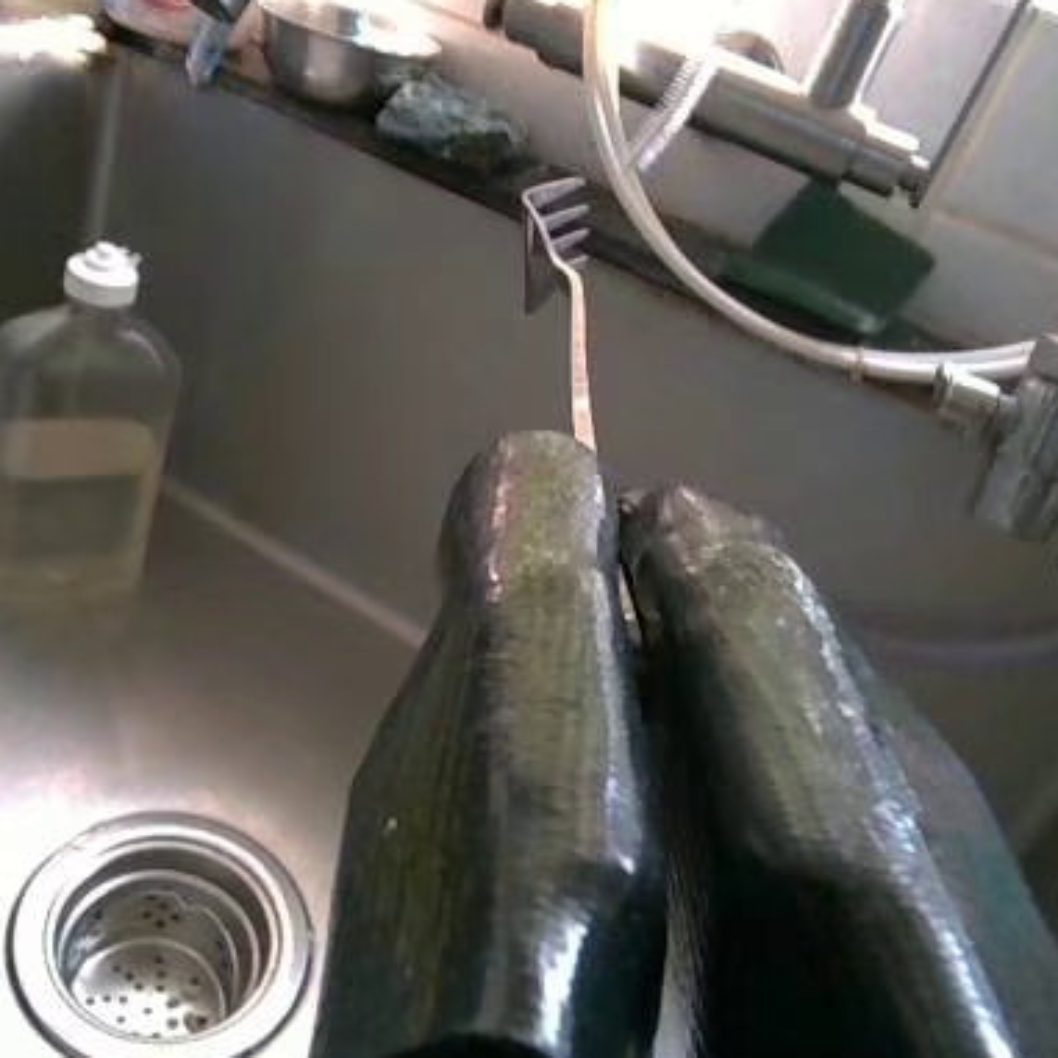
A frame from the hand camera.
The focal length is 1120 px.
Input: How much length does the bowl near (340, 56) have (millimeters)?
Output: 69 mm
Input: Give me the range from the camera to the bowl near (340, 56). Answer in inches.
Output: 19.2 in
